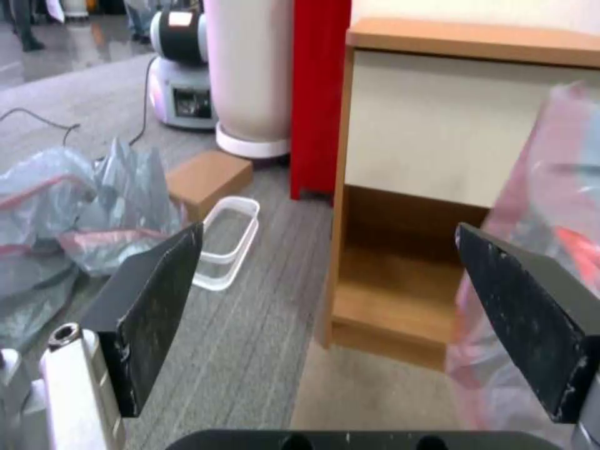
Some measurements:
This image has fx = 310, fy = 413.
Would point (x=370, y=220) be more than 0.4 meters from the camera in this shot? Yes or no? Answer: Yes
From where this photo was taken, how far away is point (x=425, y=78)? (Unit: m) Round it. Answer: That's 0.39 meters.
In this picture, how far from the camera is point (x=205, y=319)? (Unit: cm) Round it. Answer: It's about 66 centimeters away.
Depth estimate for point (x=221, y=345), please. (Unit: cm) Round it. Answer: The depth is 61 centimeters.
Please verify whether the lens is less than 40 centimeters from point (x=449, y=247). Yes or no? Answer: No
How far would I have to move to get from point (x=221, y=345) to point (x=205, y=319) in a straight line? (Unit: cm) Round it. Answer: Approximately 7 centimeters.
